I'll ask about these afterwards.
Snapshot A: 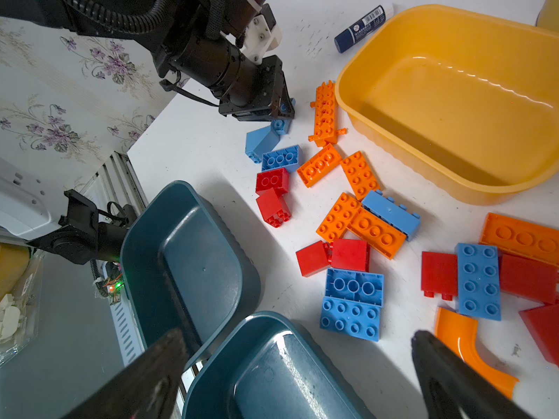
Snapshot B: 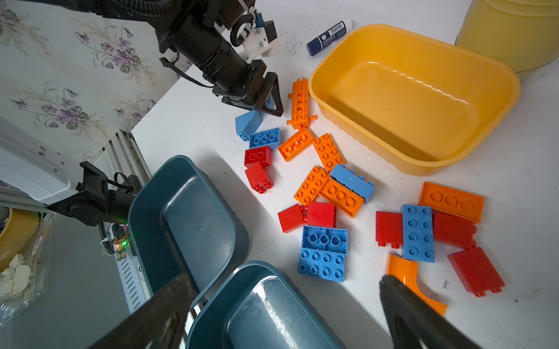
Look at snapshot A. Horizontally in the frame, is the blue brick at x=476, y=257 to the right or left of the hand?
right
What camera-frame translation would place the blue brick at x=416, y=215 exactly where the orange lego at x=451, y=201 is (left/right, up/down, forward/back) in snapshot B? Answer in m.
right by 0.046, up by 0.016 and forward by 0.001
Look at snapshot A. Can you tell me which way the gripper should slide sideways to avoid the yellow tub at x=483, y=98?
left
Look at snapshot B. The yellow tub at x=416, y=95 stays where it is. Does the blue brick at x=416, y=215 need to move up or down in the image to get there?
up
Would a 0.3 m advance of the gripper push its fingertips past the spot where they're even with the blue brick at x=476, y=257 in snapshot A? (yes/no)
Yes.
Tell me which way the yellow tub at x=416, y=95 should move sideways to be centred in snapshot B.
left
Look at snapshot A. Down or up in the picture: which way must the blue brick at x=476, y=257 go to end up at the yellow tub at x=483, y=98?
up
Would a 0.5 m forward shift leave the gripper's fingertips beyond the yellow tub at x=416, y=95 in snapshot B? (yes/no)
Yes.
